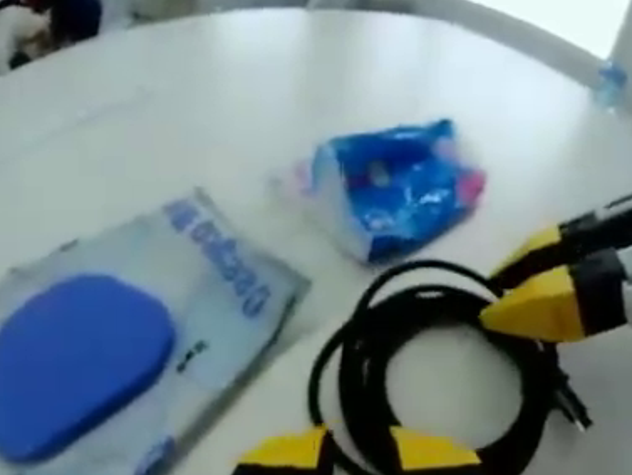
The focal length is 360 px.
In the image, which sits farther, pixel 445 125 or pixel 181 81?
pixel 181 81

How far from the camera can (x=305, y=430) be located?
0.123 meters

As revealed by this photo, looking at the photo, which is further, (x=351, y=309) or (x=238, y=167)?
(x=238, y=167)

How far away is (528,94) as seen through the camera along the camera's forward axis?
601 mm

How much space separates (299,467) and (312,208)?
163 mm

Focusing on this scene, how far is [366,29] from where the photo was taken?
811 mm

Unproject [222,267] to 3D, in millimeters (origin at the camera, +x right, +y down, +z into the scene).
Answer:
(-44, 13, 162)

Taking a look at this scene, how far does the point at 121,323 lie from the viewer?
0.458 feet

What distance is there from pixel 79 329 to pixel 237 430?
0.280ft

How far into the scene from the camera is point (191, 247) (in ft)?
0.559

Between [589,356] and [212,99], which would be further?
[212,99]

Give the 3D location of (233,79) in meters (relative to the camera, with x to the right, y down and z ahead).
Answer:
(-0.102, -0.191, 0.393)

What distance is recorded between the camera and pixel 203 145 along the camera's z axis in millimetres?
269

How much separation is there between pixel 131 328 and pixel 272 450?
0.090 m

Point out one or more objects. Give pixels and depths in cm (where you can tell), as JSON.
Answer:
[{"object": "coiled black cable", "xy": [346, 354]}, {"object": "blue packet", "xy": [394, 187], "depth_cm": 22.7}, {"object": "round white table", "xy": [139, 103], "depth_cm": 33.4}]

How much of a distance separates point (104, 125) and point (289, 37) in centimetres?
44.6

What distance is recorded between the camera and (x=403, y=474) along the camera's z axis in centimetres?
7.3

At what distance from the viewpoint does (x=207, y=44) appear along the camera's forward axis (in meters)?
0.544
